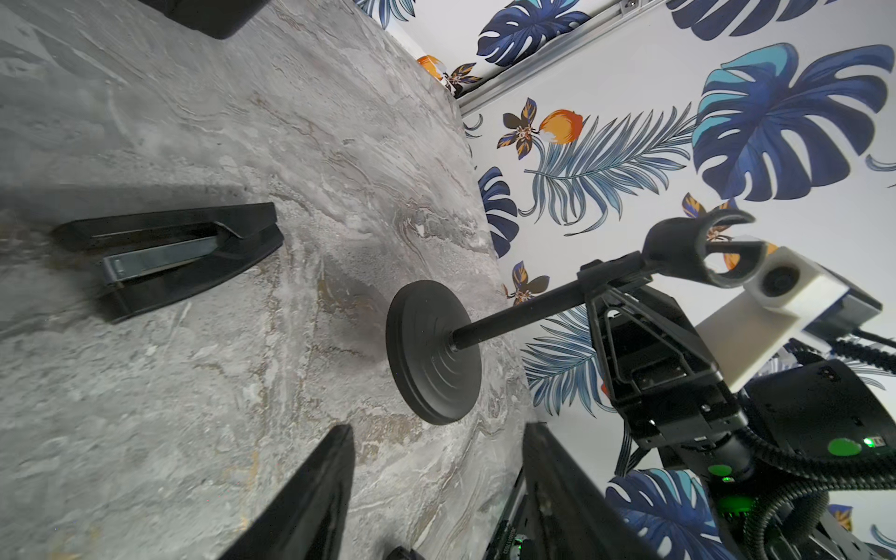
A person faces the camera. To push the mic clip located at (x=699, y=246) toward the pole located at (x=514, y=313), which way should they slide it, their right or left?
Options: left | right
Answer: right
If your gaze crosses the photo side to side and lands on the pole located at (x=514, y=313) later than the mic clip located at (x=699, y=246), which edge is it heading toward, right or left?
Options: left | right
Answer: left
